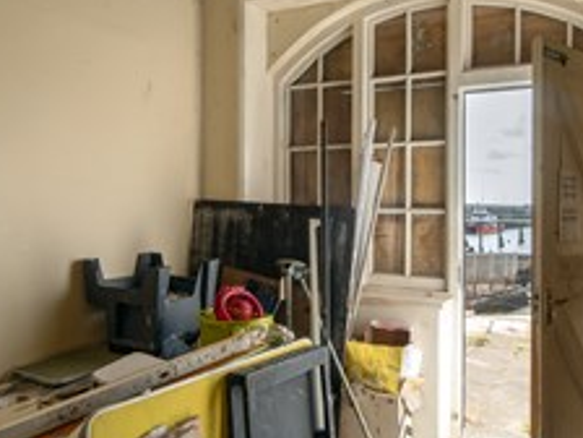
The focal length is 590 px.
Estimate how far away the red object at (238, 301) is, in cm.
276.2
